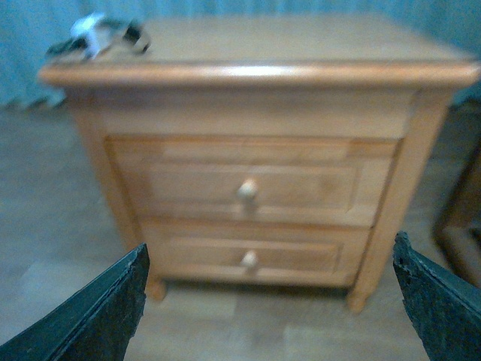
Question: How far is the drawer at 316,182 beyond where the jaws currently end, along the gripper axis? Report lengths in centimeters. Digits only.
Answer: 27.4

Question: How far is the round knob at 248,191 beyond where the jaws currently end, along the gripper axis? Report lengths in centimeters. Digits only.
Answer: 27.3

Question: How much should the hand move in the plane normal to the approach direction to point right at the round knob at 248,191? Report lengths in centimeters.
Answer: right: 0.1, down: 14.4

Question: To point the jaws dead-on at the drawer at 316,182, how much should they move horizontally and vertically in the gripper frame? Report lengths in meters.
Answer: right: 0.093, down: 0.129

